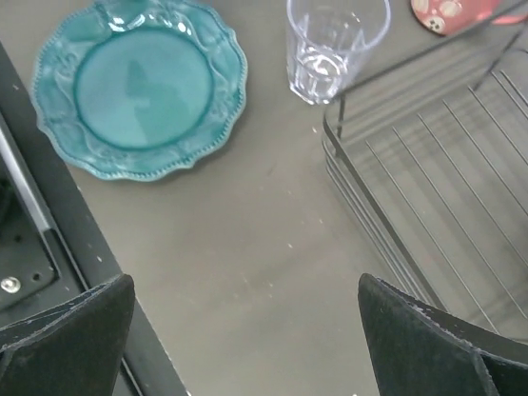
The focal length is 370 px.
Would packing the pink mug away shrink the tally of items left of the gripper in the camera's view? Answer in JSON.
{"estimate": "no"}

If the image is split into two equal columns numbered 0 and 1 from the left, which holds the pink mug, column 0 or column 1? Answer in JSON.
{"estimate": "column 1"}

